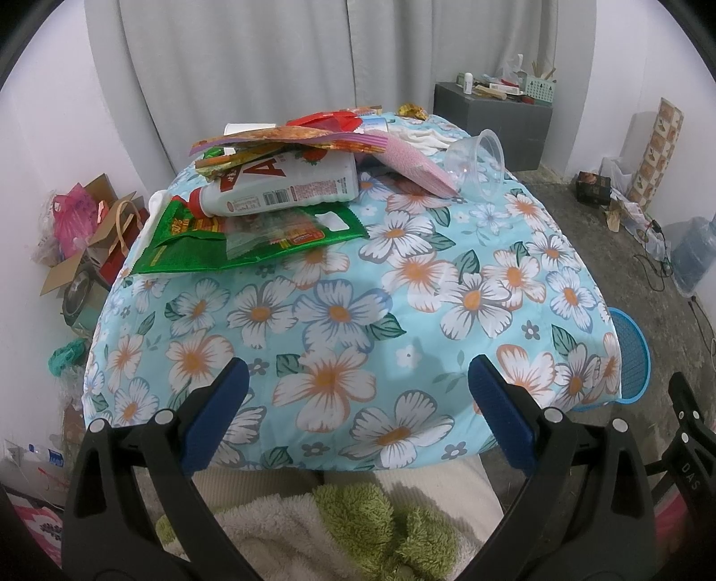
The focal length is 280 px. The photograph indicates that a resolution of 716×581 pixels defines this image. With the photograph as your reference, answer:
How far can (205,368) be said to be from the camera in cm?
19.4

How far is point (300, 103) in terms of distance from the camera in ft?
3.255

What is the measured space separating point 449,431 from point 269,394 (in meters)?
0.128

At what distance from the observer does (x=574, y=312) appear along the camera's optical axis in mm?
194

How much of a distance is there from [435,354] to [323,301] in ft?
0.321

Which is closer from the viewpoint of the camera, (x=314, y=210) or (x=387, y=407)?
(x=387, y=407)

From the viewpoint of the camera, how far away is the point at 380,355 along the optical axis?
192 mm

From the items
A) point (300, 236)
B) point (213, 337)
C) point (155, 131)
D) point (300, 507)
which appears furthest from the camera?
point (155, 131)

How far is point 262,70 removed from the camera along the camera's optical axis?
0.834 m

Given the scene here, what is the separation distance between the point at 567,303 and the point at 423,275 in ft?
0.466

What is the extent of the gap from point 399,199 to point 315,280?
0.135m

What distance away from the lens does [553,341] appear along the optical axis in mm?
181

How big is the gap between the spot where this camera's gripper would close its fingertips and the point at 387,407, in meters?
0.063

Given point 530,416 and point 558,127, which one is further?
point 558,127

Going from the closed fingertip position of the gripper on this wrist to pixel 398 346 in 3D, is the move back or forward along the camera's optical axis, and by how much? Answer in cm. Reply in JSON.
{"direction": "forward", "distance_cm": 6.4}

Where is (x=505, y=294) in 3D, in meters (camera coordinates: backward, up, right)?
(-0.210, -0.007, 0.123)

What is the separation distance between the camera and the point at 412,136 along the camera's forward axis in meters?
0.395

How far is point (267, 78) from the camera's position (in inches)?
34.19

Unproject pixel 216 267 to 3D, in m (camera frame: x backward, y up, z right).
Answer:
(-0.226, 0.017, -0.131)

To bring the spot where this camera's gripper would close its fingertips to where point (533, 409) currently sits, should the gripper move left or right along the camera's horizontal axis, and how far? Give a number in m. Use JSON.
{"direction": "right", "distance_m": 0.056}

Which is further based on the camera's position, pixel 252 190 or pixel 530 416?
pixel 252 190

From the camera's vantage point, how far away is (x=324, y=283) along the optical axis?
0.231 metres

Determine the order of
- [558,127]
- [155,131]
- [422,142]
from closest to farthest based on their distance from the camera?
[422,142] < [155,131] < [558,127]

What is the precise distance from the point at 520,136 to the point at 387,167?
119.6 cm

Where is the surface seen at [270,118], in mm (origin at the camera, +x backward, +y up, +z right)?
(-1022, 750, -401)

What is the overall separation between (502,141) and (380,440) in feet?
4.541

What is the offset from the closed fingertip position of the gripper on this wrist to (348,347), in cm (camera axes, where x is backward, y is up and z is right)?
(-6.8, -1.0, -0.8)
